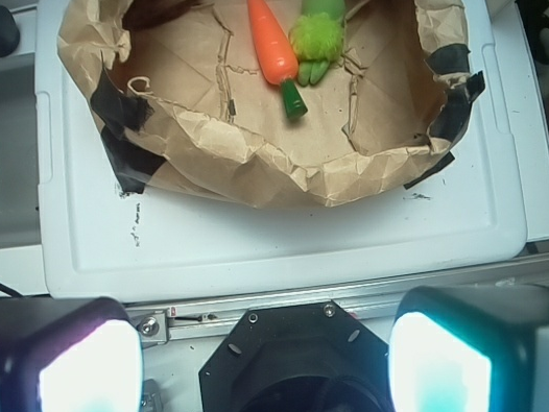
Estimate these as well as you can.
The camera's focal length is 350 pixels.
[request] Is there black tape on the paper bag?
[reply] Yes, there is.
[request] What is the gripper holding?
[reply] Nothing, it's empty.
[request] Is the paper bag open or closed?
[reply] The paper bag is open at the top.
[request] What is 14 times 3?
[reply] It's 42.
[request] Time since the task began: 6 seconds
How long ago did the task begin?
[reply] The task began 6 seconds ago.
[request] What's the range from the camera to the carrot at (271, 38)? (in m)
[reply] about 0.275 m
